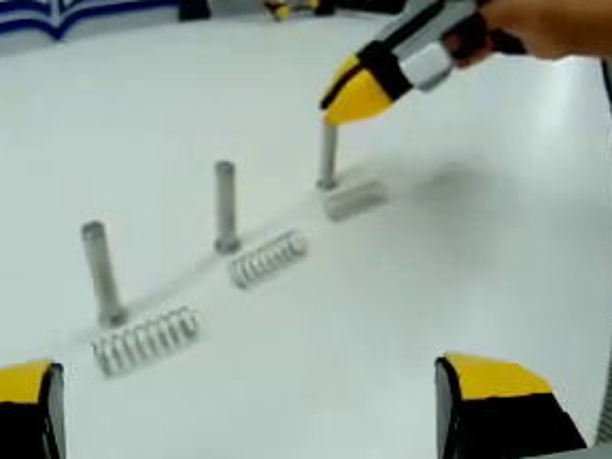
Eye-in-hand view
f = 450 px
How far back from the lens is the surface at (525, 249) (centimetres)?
29.9 cm
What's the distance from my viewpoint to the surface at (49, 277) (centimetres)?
24.1 cm
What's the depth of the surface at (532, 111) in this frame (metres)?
0.587 m
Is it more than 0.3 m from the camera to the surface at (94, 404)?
no
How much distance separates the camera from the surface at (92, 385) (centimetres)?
18.4 cm
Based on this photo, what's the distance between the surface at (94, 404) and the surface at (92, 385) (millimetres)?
12 mm
